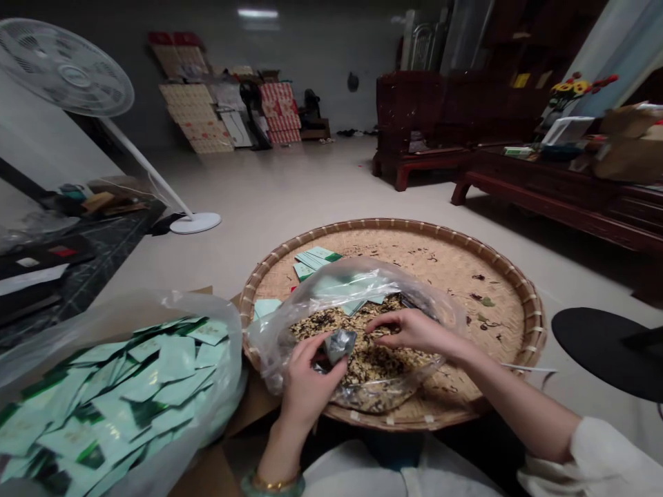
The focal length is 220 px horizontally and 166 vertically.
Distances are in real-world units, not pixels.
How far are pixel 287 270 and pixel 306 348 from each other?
1.300 ft

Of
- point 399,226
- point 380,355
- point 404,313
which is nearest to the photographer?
point 404,313

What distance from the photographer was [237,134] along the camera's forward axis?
4.154 metres

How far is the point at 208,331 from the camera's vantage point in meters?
0.527

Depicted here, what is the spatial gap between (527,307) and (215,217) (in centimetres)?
199.5

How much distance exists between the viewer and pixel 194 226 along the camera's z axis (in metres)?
1.847

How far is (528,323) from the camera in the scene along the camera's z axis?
398 millimetres

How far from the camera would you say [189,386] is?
0.401m

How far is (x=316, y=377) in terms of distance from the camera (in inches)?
11.39

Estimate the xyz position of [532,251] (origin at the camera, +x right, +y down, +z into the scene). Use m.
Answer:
(1.301, 0.028, 1.255)

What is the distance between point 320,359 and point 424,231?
1.894ft

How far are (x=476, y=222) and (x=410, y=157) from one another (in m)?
0.921

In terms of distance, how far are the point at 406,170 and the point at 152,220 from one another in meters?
2.237

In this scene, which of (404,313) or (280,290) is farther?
(280,290)

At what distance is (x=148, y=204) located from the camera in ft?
6.780

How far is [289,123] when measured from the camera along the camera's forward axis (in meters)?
4.388

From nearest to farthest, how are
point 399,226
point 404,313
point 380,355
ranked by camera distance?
point 404,313 < point 380,355 < point 399,226

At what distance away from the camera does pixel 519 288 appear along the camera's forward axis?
0.460 metres

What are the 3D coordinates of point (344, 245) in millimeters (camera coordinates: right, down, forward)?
(52, -15, 750)

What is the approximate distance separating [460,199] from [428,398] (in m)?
1.883

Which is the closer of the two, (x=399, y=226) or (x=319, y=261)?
(x=319, y=261)

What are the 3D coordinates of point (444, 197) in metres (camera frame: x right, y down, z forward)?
(1.046, -0.616, 1.862)
